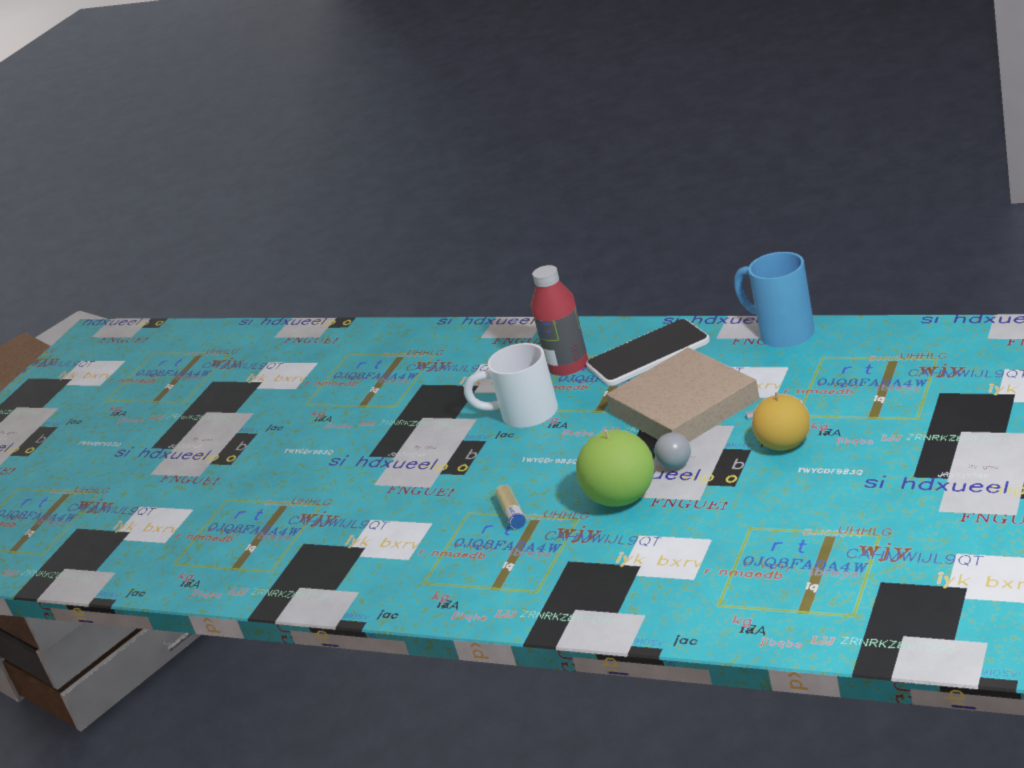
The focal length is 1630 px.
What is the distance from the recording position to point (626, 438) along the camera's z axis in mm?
1729

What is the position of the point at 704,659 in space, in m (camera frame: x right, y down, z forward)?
(0.179, 0.257, 1.518)

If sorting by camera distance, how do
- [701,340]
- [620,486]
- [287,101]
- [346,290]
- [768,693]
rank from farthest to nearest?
1. [287,101]
2. [346,290]
3. [768,693]
4. [701,340]
5. [620,486]

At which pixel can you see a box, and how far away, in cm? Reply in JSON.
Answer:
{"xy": [683, 396], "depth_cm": 185.9}

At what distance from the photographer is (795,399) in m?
1.757

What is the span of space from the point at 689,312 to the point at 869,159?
0.833m

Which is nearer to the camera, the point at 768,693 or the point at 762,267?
the point at 762,267

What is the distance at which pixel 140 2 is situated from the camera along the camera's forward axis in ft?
24.593

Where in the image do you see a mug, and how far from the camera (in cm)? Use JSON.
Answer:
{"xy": [517, 385], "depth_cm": 190.5}

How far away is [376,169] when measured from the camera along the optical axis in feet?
16.737

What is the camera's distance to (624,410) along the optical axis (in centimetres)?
188.2

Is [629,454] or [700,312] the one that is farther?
[700,312]

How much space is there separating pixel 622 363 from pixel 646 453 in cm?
28.1

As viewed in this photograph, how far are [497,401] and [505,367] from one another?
4.3cm

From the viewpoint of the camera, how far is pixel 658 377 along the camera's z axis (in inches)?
75.06

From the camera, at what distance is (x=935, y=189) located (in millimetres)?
4120

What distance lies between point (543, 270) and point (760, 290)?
0.859ft

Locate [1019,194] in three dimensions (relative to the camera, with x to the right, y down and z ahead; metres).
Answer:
(1.227, -0.458, 3.937)

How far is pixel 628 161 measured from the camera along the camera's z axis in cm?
470.6
